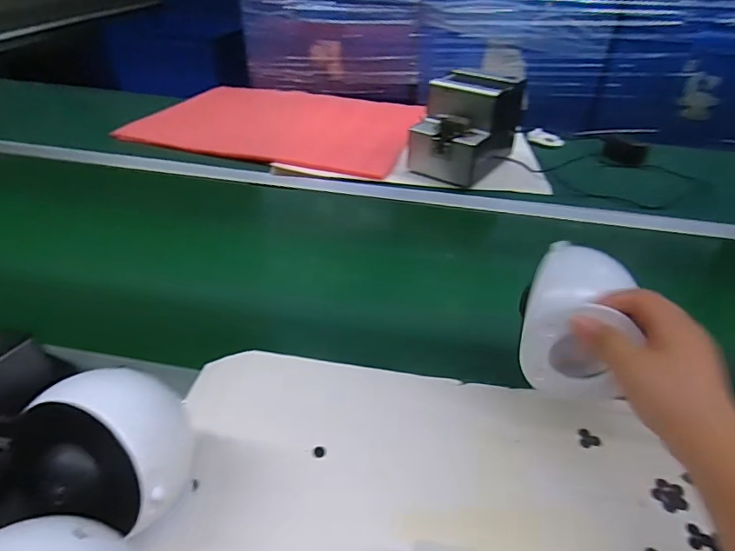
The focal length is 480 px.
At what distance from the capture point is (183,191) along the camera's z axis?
1.17m

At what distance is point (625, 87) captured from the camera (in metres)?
1.09

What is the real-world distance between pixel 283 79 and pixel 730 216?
0.98m

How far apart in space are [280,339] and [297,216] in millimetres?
325

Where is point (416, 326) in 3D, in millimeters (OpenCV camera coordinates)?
(126, 131, 1253)

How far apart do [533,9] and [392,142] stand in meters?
0.40

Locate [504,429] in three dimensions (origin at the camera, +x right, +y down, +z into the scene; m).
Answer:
(0.122, 0.138, 0.432)

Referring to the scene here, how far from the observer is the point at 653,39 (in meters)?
1.03

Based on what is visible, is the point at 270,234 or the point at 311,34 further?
the point at 270,234

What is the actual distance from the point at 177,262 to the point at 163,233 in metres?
0.08

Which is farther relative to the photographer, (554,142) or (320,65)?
(320,65)

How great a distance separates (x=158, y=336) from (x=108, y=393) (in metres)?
0.87

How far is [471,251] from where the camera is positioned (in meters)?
1.19

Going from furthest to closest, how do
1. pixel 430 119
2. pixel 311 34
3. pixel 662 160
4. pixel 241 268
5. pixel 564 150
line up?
pixel 241 268, pixel 311 34, pixel 564 150, pixel 662 160, pixel 430 119

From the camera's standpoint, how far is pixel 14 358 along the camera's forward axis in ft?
1.33

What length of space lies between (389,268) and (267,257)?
0.32m

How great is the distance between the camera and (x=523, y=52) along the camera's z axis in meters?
1.08

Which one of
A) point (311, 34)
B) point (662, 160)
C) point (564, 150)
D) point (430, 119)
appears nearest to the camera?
point (430, 119)

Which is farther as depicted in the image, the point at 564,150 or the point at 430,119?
the point at 564,150

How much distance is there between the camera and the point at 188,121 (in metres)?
1.03

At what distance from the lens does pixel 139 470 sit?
287mm

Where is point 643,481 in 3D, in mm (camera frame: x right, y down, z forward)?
(227, 169, 399)

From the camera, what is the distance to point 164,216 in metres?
1.15
